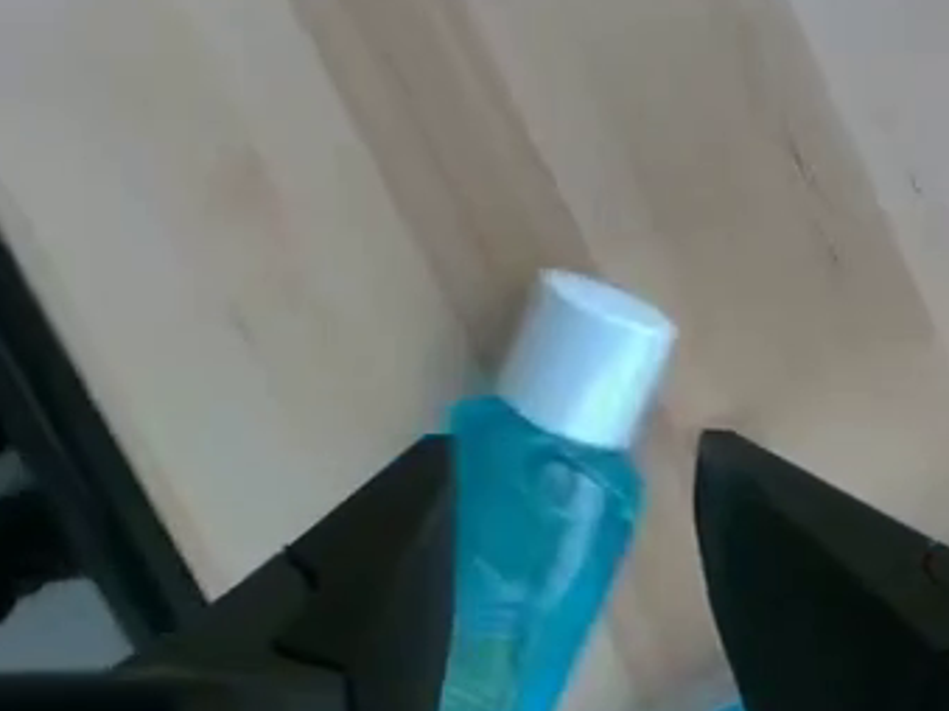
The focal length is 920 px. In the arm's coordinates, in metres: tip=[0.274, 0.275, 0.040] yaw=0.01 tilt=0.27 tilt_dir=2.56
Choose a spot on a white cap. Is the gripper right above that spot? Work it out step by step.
White cap: at (583, 365)
Spot straight below the gripper: (618, 420)
Error right in the image ~ -0.006 m
Error up in the image ~ 0.008 m
Image right, in the arm's axes = (cos(yaw), sin(yaw)) = (cos(0.01), sin(0.01)) = (1.000, 0.010)
Image up, in the arm's axes = (-sin(yaw), cos(yaw)) = (-0.010, 1.000)
Move = error right * image right + error up * image up = -0.006 * (1.000, 0.010) + 0.008 * (-0.010, 1.000) = (-0.006, 0.008) m
New position = tip + move = (0.274, 0.275) + (-0.006, 0.008) = (0.268, 0.283) m
Length of the move = sqrt((-0.006)**2 + 0.008**2) = 0.010 m
Lined up (within 0.02 m)? 0.010 < 0.02, so yes
